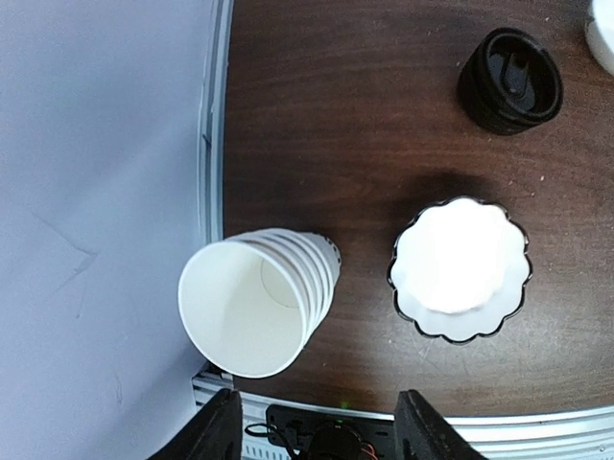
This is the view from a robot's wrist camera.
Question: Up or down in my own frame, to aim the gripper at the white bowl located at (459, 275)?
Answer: Move down.

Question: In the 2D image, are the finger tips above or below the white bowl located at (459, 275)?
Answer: In the 2D image, the finger tips are below the white bowl located at (459, 275).

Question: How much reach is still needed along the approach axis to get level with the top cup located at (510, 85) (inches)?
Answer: Still 7.7 inches.

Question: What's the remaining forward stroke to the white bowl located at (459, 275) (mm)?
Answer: Roughly 204 millimetres ahead of the tips.

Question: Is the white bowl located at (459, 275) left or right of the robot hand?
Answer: I'm going with right.

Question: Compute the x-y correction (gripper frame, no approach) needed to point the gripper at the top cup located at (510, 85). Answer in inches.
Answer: It's 6.5 inches right and 4.6 inches up.

